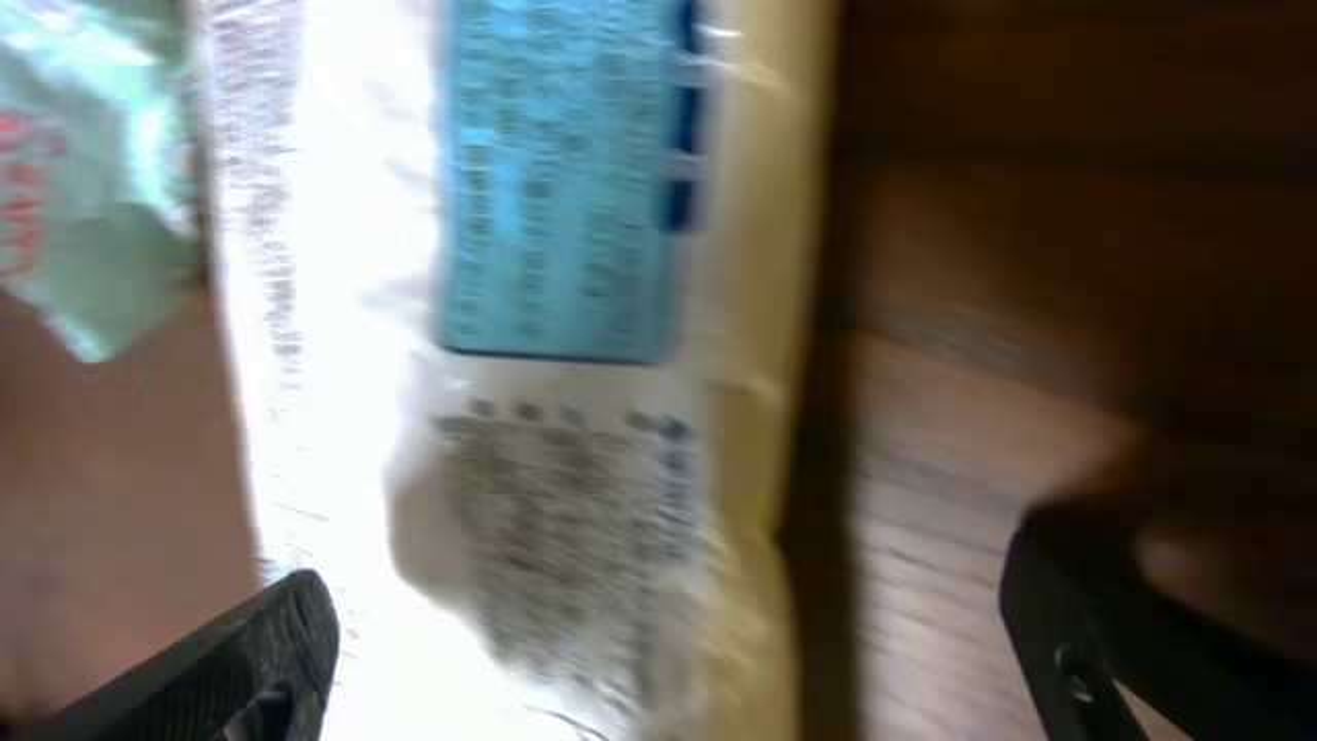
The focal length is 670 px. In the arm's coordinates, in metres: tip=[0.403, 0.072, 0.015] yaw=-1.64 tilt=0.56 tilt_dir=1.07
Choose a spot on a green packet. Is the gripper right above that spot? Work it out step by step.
Green packet: pixel (97, 229)
Spot straight below the gripper: (651, 612)
Gap right in the image ~ -0.174 m
Gap up in the image ~ 0.053 m
Image right, in the arm's axes = (cos(yaw), sin(yaw)) = (cos(-1.64), sin(-1.64)) = (-0.069, -0.998)
Image up, in the arm's axes = (-sin(yaw), cos(yaw)) = (0.998, -0.069)
Move = gap right * image right + gap up * image up = -0.174 * (-0.069, -0.998) + 0.053 * (0.998, -0.069) = (0.065, 0.170) m
Target = tip + move = (0.403, 0.072) + (0.065, 0.170) = (0.468, 0.242) m
Distance to move = sqrt(0.065**2 + 0.170**2) = 0.182 m
Lined up (within 0.02 m)? 0.182 >= 0.02, so no
